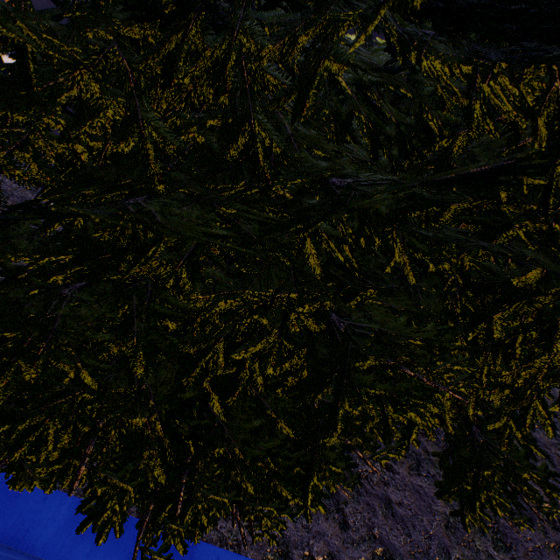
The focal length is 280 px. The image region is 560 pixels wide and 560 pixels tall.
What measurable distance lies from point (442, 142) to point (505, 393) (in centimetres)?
294

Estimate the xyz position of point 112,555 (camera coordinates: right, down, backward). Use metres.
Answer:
(-1.73, 2.84, -2.88)

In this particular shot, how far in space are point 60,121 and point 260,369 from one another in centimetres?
178

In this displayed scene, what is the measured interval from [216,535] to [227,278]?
3.25m

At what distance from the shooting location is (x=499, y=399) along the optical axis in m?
3.16

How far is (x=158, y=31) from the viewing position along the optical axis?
123 centimetres

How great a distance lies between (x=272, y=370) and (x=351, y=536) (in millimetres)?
3275

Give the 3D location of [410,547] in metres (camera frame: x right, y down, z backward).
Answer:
(1.56, 3.19, -3.34)

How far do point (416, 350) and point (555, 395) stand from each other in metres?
5.96

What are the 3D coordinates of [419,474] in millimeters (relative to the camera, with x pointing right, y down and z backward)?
(1924, 2683, -3859)

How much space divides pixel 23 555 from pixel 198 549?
1.65 meters

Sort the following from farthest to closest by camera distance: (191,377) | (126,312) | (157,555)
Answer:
(157,555)
(191,377)
(126,312)

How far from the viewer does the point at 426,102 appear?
200 cm

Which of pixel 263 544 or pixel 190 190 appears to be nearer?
pixel 190 190

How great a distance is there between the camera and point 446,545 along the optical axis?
3.41m

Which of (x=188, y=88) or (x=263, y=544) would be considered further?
(x=263, y=544)

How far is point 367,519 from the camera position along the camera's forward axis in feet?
11.3

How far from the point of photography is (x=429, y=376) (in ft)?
4.92

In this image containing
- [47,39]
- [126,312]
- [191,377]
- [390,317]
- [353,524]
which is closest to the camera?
[47,39]

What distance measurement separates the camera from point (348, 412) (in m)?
1.14

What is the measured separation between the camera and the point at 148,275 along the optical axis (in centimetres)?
161

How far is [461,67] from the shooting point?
1.48 m

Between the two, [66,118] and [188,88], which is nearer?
[188,88]
